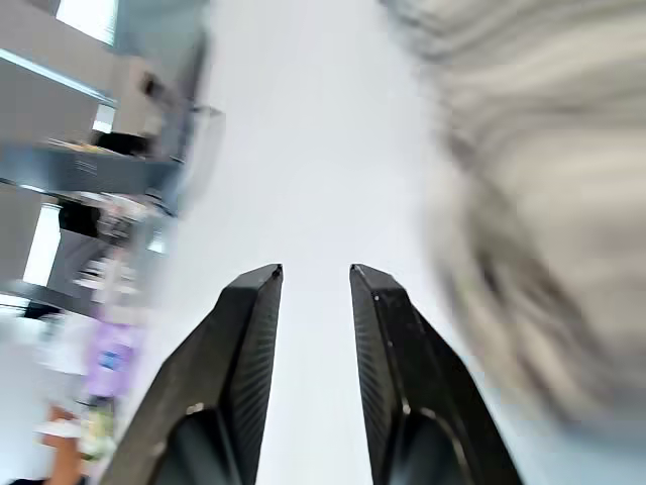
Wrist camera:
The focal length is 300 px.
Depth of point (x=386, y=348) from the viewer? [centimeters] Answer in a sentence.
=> Point (x=386, y=348) appears at a camera distance of 6.1 cm.
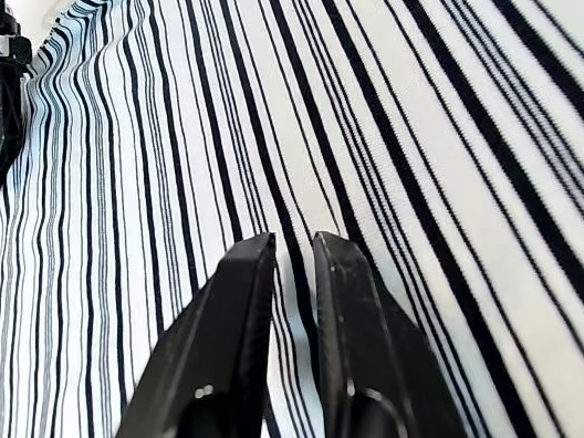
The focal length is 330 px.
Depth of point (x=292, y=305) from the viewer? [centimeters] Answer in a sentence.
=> Point (x=292, y=305) appears at a camera distance of 10.5 cm.
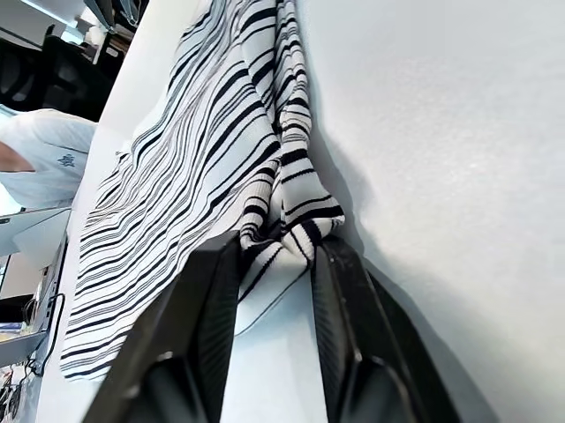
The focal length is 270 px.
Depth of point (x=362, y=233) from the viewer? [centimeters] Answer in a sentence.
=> Point (x=362, y=233) appears at a camera distance of 8.8 cm.
